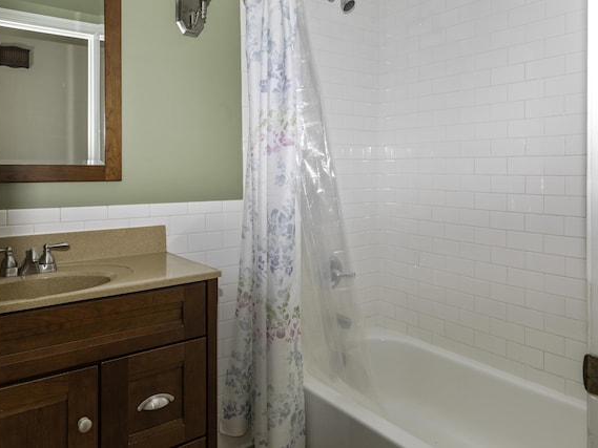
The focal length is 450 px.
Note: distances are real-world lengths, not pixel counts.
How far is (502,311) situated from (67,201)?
186 cm

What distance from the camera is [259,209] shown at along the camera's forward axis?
1781 mm

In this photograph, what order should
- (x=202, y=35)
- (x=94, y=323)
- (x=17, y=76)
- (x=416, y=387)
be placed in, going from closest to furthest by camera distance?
(x=94, y=323)
(x=17, y=76)
(x=202, y=35)
(x=416, y=387)

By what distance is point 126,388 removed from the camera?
1284 mm

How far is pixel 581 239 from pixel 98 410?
1.80 meters

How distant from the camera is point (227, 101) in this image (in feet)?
6.55

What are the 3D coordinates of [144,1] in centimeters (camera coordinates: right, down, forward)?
(-60, -86, 176)

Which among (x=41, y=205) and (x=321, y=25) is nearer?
(x=41, y=205)

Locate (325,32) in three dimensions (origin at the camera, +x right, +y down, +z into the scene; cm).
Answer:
(14, -100, 235)

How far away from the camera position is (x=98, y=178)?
5.53ft

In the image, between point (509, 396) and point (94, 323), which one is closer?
point (94, 323)

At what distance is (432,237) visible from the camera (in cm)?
235

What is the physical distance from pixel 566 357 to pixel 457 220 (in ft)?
2.45

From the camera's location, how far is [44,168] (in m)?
1.57

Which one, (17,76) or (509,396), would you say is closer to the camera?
(17,76)

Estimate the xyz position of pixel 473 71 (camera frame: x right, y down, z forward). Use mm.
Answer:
(816, -713, 2118)

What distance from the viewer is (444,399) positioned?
219 cm

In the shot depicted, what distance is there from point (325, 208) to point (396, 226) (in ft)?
2.79

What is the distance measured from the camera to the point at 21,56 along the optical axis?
1.55 meters

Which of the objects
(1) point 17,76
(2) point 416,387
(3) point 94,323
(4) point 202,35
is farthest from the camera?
(2) point 416,387

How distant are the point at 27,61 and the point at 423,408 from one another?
7.34 feet

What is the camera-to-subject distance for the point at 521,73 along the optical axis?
1.94 m

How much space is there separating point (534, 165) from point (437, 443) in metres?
1.29
